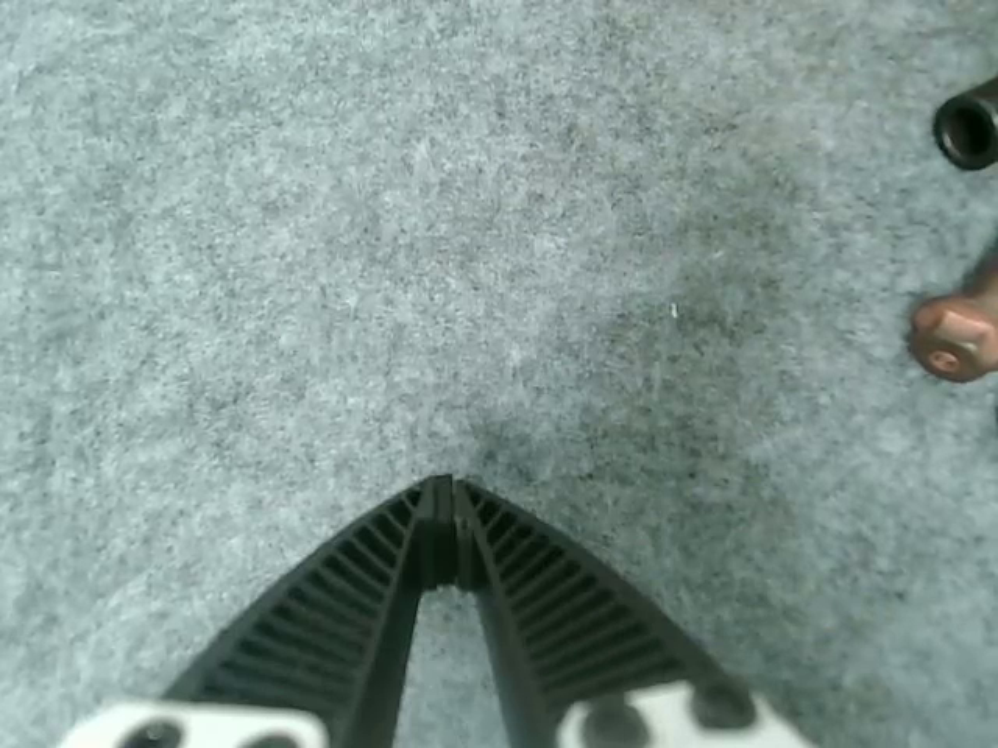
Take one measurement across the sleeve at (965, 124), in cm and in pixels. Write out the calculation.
Real size ~ 1.7 cm
Opposite edges: (965, 92), (965, 169)
Size in the image = 169 - 92 = 77 px
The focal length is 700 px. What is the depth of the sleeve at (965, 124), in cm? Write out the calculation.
Depth = focal length * real size / size in the image = 700 * 1.7 / 77 = 15.5 cm
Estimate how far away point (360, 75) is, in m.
0.185
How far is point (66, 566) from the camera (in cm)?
15.6
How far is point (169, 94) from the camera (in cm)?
18.6
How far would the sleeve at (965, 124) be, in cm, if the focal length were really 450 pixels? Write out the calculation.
Depth = focal length * real size / size in the image = 450 * 1.7 / 77 = 9.9 cm
